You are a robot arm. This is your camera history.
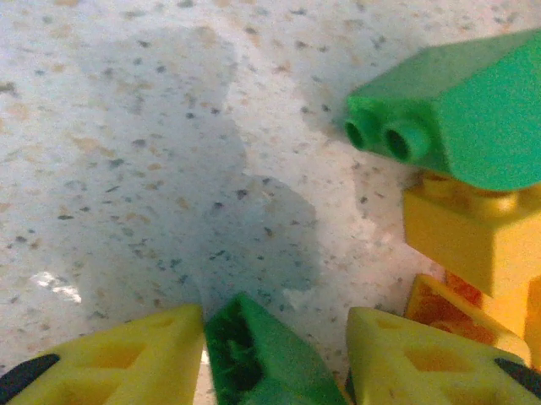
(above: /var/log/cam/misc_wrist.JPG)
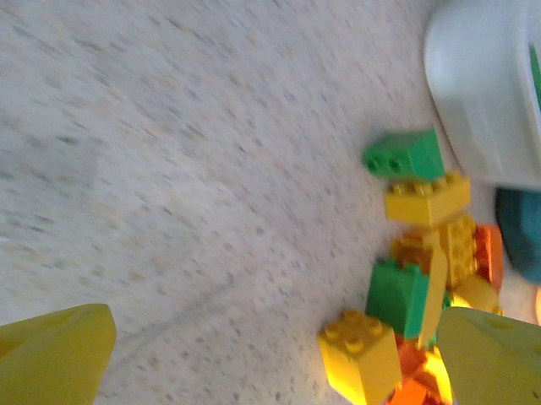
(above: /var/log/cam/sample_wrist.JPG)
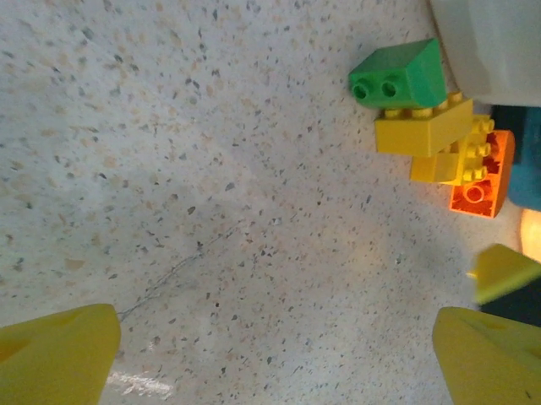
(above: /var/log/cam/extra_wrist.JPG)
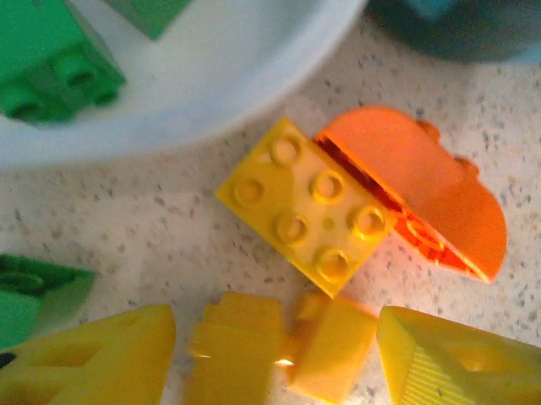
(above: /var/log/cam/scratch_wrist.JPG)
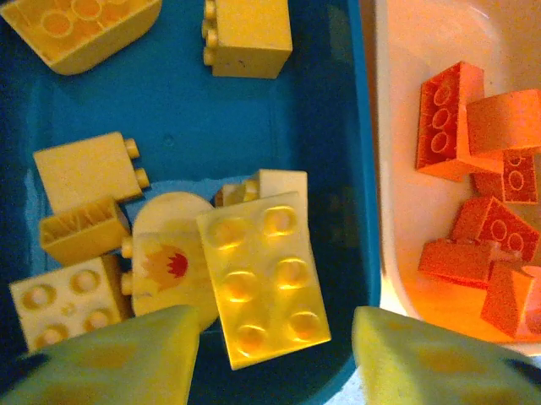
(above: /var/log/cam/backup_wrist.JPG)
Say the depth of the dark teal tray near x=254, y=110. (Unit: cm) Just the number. 19.3
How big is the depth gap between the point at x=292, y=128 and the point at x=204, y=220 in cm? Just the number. 8.2
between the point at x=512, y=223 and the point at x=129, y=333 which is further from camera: point at x=512, y=223
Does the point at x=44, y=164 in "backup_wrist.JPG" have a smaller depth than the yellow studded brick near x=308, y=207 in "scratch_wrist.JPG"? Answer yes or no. No
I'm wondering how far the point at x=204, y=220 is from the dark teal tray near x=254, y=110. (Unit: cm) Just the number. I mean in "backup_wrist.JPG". 10.1
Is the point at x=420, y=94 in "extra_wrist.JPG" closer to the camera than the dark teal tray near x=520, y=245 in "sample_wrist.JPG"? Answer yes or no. Yes
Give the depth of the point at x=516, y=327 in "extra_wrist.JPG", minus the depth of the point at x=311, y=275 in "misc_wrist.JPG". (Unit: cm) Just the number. -2.5
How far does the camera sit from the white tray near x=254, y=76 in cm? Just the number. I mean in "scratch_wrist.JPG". 4.9
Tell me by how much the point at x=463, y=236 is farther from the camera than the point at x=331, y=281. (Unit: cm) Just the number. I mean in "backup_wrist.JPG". 5.3
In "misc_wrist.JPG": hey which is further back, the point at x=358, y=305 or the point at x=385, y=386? point at x=358, y=305
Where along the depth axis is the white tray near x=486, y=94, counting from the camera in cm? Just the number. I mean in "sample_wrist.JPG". 19.4
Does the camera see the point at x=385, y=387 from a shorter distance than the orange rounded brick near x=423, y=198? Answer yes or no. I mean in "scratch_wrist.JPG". No
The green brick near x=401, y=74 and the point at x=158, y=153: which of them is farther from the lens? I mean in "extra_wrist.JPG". green brick near x=401, y=74
